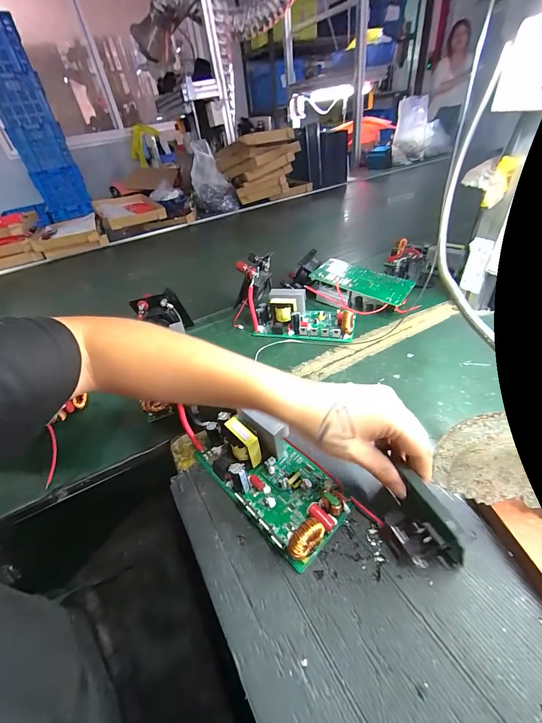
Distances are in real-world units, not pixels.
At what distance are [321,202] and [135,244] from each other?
0.824 metres

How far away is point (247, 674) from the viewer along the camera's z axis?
0.240m

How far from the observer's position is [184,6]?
1.328 meters

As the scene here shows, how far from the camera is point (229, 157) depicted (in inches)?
49.86

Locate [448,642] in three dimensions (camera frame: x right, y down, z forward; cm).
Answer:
(14.2, 22.3, 24.2)

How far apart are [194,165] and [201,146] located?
8.1 cm

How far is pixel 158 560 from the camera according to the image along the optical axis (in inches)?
17.24

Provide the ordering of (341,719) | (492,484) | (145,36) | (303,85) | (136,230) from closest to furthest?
(341,719)
(492,484)
(136,230)
(145,36)
(303,85)

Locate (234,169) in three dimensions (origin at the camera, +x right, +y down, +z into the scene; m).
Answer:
(-0.154, -0.818, 1.300)

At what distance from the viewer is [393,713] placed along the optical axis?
0.218 m

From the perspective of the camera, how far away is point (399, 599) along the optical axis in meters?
0.266

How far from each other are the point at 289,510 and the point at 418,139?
2.107 m

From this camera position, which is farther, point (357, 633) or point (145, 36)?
point (145, 36)

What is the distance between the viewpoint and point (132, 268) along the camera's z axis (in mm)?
1271

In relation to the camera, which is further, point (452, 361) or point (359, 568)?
point (452, 361)

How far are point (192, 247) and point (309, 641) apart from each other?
133.7cm

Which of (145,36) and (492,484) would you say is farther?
(145,36)

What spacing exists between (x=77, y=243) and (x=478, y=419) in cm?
136.3

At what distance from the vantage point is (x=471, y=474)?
10.90 inches

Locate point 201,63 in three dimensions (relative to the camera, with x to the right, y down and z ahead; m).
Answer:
(-0.313, -1.334, 1.365)

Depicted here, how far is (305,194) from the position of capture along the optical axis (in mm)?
1433

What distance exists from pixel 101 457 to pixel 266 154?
4.044 feet

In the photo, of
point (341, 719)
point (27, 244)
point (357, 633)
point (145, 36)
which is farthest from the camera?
point (145, 36)
